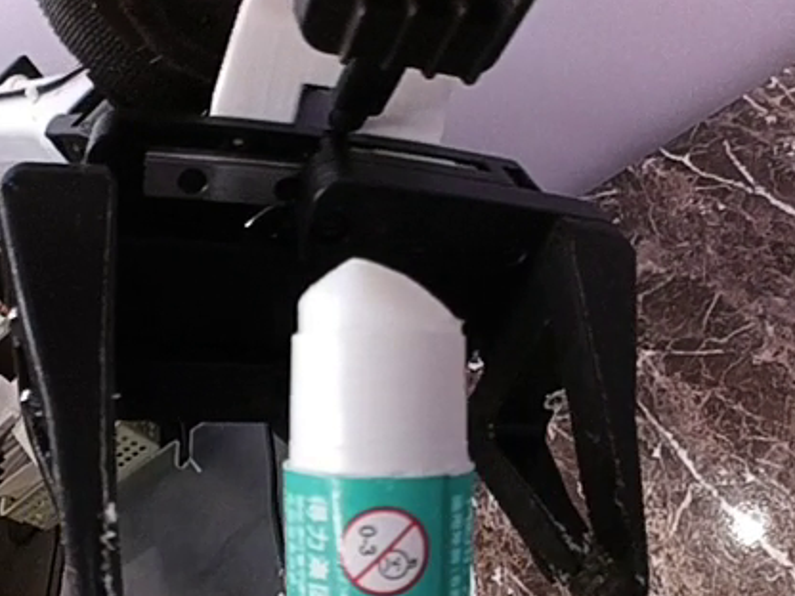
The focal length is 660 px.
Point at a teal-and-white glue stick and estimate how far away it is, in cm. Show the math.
Position in the image: (379, 474)
Endpoints: (287, 541), (471, 541)
Apparent span = 471 - 287 = 184 px
Actual span: about 2.1 cm
Depth = focal length * actual span / apparent span = 660 * 2.1 / 184 = 7.5 cm
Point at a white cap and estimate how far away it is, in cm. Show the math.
Position in the image: (379, 346)
Endpoints: (380, 266), (380, 476)
Apparent span = 476 - 266 = 210 px
Actual span: about 2.5 cm
Depth = focal length * actual span / apparent span = 660 * 2.5 / 210 = 7.9 cm
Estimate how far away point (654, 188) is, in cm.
58.4
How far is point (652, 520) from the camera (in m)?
0.40
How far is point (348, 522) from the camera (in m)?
0.07
